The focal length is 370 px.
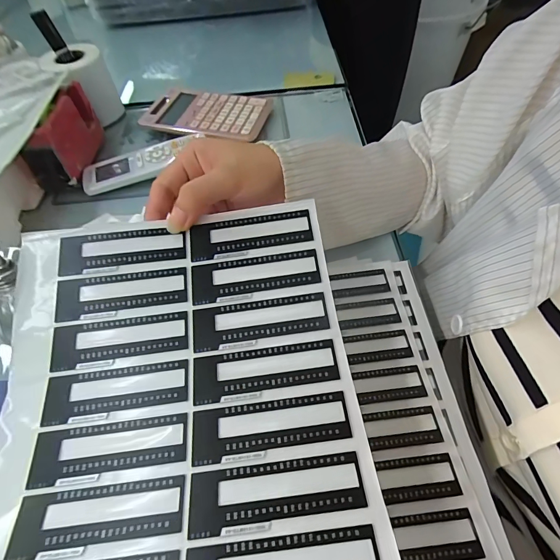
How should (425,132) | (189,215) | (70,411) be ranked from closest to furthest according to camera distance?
(70,411) < (189,215) < (425,132)

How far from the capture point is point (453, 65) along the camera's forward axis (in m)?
1.378

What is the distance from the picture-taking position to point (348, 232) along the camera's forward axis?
349 millimetres

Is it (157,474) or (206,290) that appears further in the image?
(206,290)

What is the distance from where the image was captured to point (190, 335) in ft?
0.782

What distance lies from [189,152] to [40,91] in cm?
31.9

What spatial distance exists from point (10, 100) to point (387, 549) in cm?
56.9

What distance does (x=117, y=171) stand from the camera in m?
0.460

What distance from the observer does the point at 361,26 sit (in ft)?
3.111

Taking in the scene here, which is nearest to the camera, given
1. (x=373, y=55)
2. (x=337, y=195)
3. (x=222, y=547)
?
(x=222, y=547)

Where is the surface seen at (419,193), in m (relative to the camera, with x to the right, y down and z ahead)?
(0.139, -0.086, 0.368)

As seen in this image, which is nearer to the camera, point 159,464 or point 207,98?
point 159,464

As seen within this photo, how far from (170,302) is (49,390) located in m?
0.089

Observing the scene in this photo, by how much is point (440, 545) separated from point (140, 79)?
109.1 centimetres

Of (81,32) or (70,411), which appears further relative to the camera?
(81,32)

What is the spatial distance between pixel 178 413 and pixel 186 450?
2.1 centimetres

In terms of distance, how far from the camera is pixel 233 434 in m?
0.205

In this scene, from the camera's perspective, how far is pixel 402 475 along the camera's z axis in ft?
0.807

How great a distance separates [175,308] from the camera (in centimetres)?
24.6

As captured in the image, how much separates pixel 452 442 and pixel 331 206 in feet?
0.656

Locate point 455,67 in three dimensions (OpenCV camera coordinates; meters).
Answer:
(0.658, -0.797, 1.387)

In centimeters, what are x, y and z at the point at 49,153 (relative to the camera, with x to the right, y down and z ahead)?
(-26.6, -14.5, 42.6)

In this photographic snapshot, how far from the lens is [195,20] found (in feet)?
2.743
